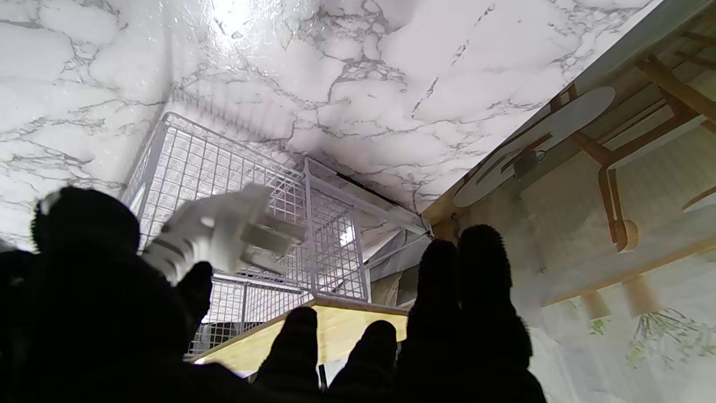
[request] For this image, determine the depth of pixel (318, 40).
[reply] 25.7 centimetres
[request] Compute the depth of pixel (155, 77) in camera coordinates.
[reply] 26.5 centimetres
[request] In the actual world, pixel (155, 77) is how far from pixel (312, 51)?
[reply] 13.9 centimetres
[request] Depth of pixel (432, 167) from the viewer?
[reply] 41.9 centimetres
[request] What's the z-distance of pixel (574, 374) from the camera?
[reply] 44.8 centimetres
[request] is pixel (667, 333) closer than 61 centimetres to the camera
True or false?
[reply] true
